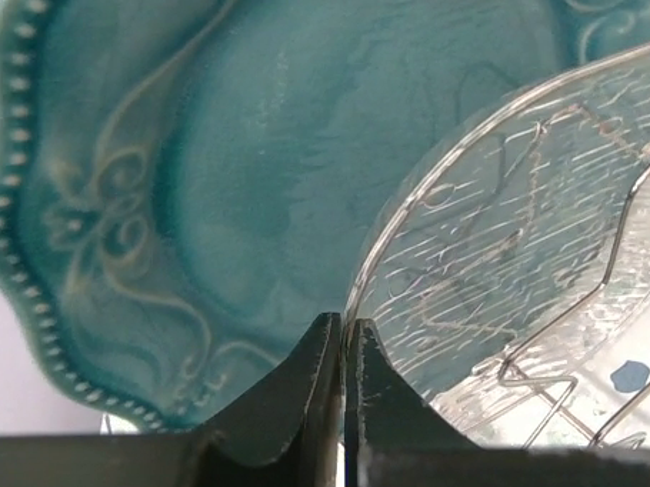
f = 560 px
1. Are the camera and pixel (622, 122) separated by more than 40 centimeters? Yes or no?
No
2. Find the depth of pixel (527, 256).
18.5 centimeters
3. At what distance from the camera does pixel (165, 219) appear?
13.7 centimeters
